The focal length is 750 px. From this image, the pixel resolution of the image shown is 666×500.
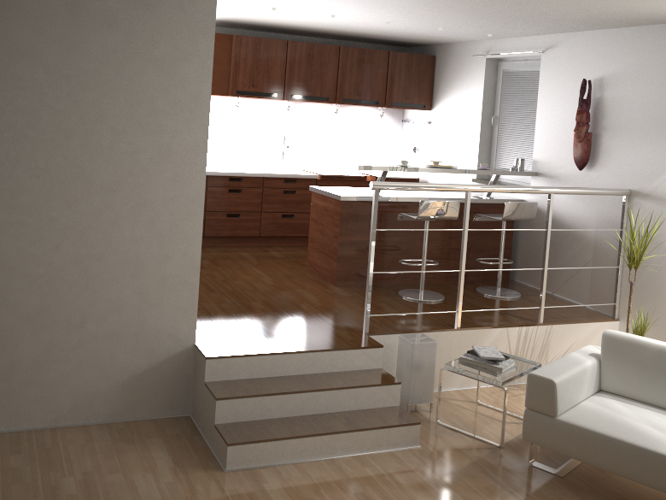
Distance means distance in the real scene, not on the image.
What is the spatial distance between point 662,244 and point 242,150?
4.38m

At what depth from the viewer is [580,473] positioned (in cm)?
457

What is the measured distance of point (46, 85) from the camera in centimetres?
407

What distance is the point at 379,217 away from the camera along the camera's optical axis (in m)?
6.64

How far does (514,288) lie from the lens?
7082 mm

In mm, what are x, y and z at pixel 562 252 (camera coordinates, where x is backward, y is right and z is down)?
(-6822, 2027, 8)

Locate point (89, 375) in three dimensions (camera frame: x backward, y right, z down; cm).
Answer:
(-453, -145, 74)

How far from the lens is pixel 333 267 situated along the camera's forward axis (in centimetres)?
661

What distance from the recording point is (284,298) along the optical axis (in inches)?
238

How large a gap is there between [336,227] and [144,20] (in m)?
2.82

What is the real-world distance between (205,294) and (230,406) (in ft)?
5.56

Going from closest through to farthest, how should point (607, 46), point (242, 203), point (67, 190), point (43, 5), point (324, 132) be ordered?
point (43, 5), point (67, 190), point (607, 46), point (242, 203), point (324, 132)

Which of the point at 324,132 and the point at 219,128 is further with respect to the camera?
the point at 324,132

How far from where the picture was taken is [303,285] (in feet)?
21.4

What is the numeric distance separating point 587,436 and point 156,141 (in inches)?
114

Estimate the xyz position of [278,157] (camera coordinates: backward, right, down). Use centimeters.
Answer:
(-835, -61, -104)

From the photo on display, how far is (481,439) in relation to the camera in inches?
192

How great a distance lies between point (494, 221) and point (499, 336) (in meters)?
1.68

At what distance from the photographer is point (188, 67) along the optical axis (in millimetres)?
4389

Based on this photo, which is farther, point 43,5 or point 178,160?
point 178,160

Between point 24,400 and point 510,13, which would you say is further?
point 510,13

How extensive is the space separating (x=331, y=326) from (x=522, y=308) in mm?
1516

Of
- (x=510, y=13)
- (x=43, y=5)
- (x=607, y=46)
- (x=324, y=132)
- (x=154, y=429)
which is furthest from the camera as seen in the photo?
(x=324, y=132)
